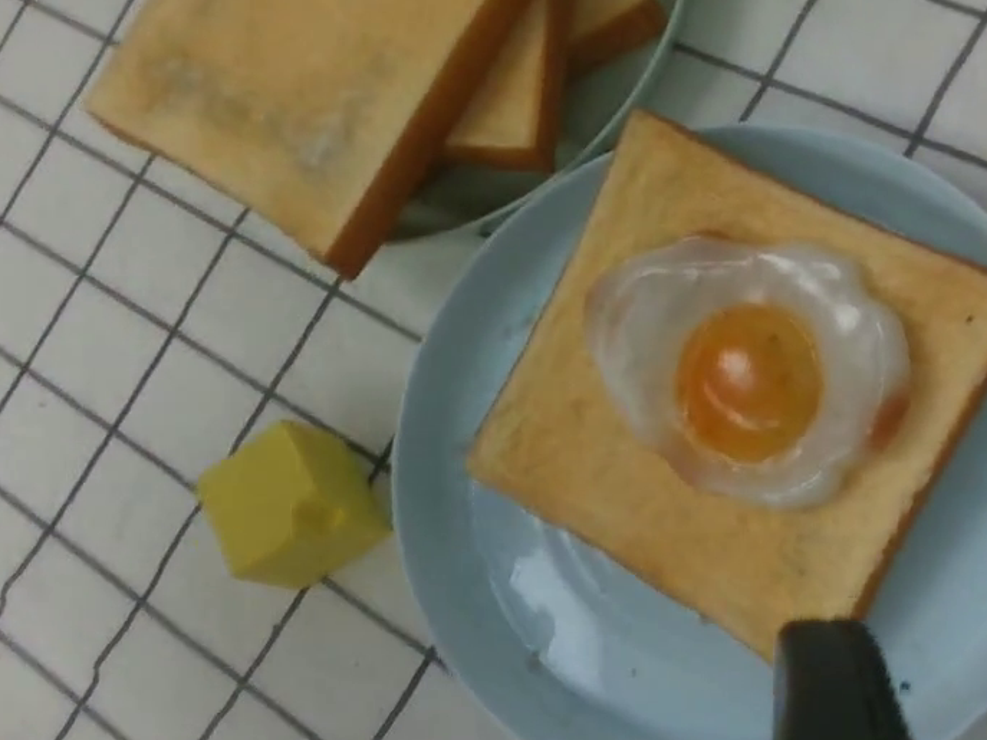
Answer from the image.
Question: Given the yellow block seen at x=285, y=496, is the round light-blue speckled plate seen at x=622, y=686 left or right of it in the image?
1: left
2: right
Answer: 2: right

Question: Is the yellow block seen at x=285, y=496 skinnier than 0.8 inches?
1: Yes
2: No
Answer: 2: No

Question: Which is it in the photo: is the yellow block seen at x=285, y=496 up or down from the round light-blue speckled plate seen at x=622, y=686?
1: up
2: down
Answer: 1: up

